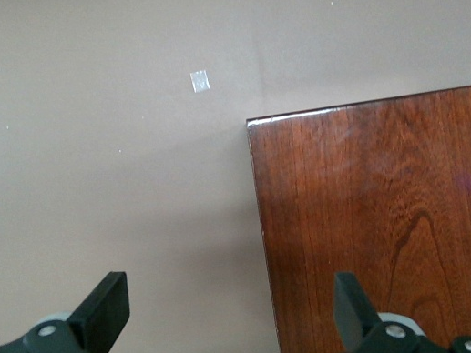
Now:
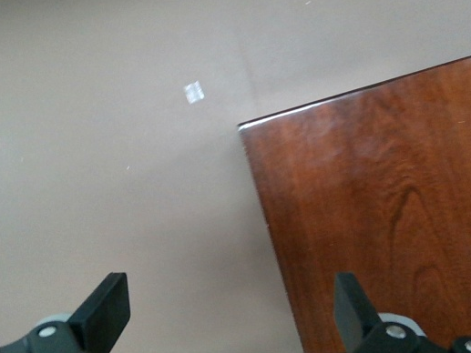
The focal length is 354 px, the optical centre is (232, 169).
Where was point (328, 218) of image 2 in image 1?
[330, 234]
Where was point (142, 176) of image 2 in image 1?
[134, 161]
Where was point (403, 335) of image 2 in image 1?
on the gripper
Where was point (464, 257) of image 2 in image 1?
[467, 294]
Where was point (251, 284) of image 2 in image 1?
[234, 289]
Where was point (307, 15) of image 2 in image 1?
[330, 16]
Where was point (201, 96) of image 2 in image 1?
[207, 86]
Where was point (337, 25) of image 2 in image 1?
[360, 31]
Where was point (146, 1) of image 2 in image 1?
out of view
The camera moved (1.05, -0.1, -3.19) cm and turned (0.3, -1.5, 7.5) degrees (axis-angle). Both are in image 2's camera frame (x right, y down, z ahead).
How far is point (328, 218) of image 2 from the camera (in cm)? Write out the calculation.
In image 1: (330, 234)
Lens distortion: small
Corrected for the turn = (330, 234) rotated by (-0.3, 1.5, -7.5) degrees = (348, 222)
Shift in x = 348 − 328 = 20 px
Pixels from centre = 348 − 232 = 116 px
Depth = (focal length × move right − pixels from centre × move ahead) / shift = (354 × 1.05 − 116 × (-3.19)) / 20 = (371.7 − (-370.04)) / 20 = 741.74 / 20 = 37.1 cm
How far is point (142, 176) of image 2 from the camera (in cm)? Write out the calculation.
In image 1: (134, 161)
Lens distortion: small
Corrected for the turn = (134, 161) rotated by (-0.3, 1.5, -7.5) degrees = (144, 175)
Shift in x = 144 − 142 = 2 px, too small to triangulate
Estimated depth ≈ 59.3 cm
